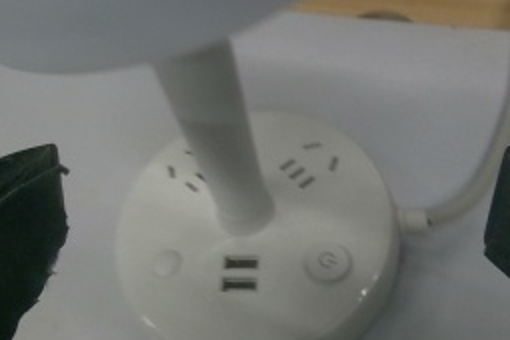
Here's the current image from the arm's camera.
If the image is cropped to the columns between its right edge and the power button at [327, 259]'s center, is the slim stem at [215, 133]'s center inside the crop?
no
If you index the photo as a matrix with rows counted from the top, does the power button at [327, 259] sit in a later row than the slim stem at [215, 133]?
yes
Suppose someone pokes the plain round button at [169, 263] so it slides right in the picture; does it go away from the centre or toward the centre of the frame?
toward the centre
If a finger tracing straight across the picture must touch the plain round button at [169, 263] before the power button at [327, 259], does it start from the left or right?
left
